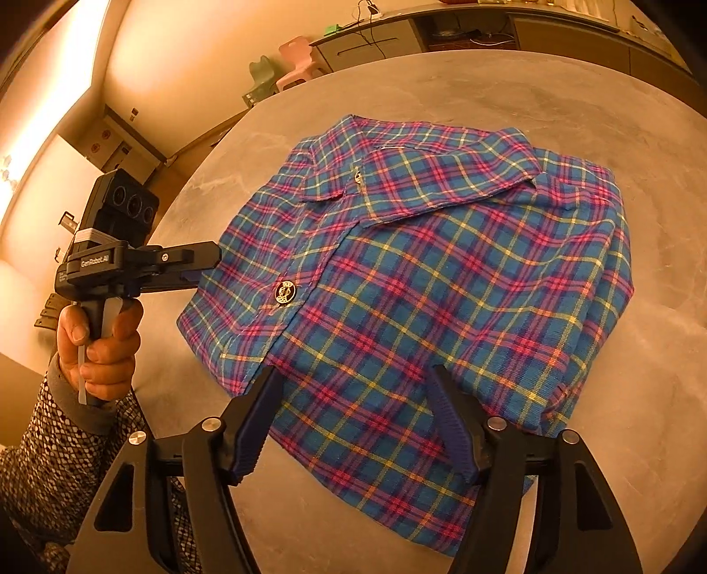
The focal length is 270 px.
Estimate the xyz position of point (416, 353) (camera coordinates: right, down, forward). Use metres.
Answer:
(0.030, 0.027, 0.127)

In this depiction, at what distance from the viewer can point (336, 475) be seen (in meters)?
0.111

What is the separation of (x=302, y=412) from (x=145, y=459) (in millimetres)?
86

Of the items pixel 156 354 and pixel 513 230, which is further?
pixel 156 354

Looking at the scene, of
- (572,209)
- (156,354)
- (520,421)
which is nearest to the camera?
(520,421)

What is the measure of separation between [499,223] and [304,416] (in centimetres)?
14.7

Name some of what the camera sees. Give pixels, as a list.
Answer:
- counter [441,32]
- round grey table [574,96]

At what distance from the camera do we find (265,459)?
5.72 inches

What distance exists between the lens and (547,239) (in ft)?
0.389

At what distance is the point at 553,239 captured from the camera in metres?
0.117

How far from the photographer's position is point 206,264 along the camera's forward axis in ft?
0.584

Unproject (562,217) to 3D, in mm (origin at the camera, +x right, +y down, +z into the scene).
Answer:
(120, -46, 118)

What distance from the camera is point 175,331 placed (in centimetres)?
25.0

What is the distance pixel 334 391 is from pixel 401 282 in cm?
6.2

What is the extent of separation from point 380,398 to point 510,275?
0.090 m

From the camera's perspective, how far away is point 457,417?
0.253 feet

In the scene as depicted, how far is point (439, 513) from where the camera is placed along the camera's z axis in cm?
9.0

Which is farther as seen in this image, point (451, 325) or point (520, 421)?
point (451, 325)
